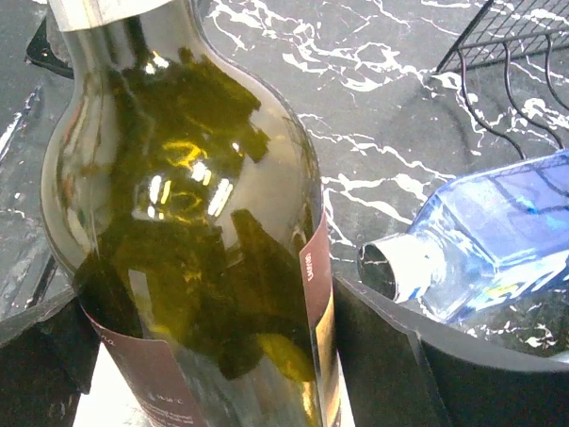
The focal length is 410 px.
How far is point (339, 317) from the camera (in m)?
0.137
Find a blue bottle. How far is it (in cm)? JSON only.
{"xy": [516, 228], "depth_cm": 19.8}
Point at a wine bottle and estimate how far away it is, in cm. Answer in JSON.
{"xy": [186, 221], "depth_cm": 8.1}
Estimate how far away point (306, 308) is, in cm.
10.2
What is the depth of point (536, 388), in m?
0.051
